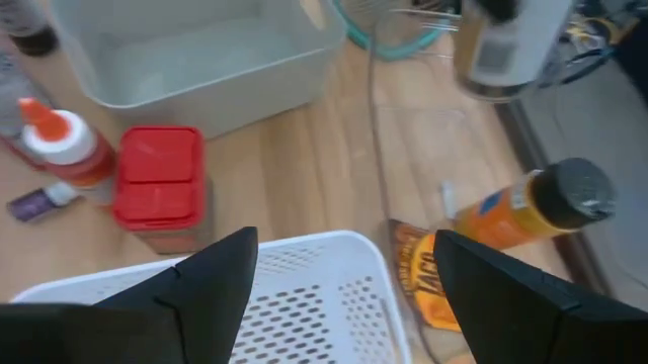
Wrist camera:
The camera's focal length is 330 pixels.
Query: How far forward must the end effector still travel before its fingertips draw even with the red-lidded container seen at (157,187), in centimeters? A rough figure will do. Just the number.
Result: 8
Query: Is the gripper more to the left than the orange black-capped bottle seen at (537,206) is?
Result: Yes.
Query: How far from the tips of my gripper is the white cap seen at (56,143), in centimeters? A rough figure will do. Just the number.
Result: 17
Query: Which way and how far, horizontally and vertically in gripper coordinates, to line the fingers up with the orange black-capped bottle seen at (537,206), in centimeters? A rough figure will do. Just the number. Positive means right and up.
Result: [13, -4]
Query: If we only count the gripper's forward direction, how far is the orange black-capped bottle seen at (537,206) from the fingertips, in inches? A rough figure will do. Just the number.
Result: 4
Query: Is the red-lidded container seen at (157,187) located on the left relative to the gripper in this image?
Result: Yes.
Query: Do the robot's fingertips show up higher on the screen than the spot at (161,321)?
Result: Yes.
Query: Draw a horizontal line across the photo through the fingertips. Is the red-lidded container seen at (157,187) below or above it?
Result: Above.
